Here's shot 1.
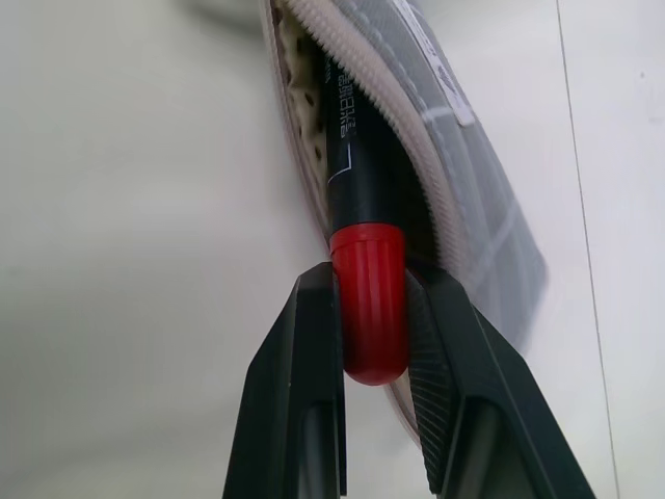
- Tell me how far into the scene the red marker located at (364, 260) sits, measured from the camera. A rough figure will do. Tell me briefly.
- The camera is 0.09 m from the red marker located at (364, 260).
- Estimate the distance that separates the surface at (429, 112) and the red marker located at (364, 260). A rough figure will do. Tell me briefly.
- Approximately 0.03 m.
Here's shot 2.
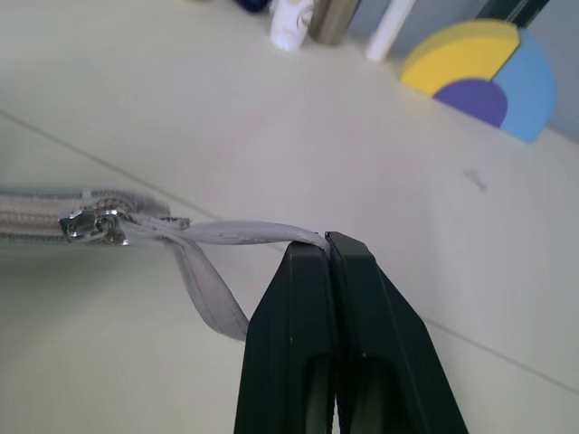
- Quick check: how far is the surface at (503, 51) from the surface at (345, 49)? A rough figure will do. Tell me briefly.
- roughly 0.21 m
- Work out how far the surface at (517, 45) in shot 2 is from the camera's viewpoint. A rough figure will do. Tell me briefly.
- 0.45 m, roughly.
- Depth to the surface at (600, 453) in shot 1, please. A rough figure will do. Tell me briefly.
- Roughly 0.25 m from the viewpoint.
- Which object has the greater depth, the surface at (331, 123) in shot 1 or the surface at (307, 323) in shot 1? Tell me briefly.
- The surface at (331, 123) in shot 1 is further.
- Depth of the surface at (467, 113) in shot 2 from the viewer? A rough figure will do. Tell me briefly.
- Maybe 0.51 m.
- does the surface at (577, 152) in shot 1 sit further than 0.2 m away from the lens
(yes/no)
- yes
